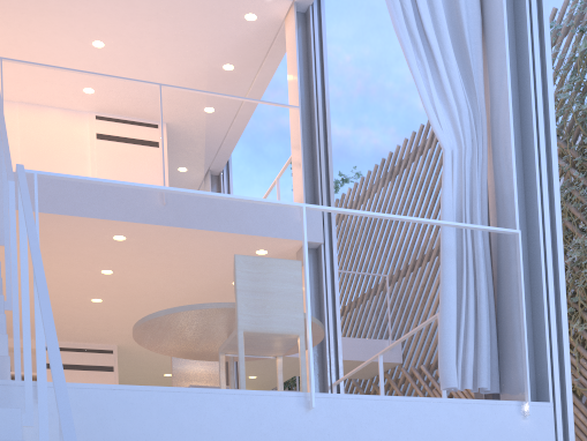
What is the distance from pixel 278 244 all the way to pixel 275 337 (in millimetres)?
2079

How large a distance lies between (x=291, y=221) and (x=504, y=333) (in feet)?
6.66

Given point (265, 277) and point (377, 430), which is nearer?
point (377, 430)

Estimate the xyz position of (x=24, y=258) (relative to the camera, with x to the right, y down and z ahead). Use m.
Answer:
(-0.60, 0.09, 2.30)

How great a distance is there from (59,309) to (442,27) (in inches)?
126

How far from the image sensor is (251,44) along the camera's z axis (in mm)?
5531

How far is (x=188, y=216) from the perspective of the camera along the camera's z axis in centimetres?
461

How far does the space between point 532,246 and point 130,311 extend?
10.6 ft

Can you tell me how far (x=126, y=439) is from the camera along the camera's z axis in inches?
90.6

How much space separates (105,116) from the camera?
20.2 ft

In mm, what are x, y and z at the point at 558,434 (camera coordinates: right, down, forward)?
(765, 585, 2680)

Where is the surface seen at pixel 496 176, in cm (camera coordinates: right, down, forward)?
(61, -13, 304)

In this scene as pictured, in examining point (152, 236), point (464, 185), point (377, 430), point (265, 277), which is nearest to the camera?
point (377, 430)

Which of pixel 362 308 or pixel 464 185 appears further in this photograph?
pixel 362 308

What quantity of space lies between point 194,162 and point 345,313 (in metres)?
1.92

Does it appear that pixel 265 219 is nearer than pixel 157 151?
Yes

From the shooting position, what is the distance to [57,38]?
5.48 metres

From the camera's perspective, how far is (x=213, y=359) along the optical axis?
341 centimetres

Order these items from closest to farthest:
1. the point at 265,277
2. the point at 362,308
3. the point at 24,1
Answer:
the point at 265,277 < the point at 24,1 < the point at 362,308

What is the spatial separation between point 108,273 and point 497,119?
259cm

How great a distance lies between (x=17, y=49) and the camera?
5.56 m

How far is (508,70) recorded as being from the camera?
3061 mm

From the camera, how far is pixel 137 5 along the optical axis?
5.23 metres
